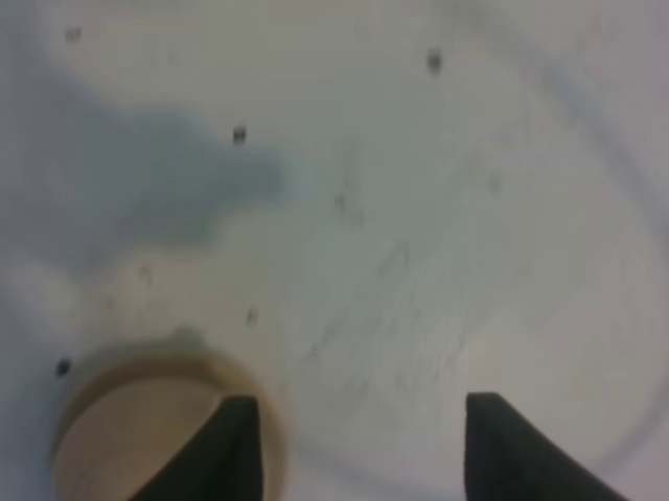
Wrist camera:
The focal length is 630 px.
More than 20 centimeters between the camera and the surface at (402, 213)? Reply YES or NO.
YES.

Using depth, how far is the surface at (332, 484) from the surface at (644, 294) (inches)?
7.4

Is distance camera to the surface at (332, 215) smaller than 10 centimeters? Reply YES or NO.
NO.

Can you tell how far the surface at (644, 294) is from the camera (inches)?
13.0

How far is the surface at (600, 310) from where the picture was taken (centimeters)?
32.8

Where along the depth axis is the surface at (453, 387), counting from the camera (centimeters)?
32.0

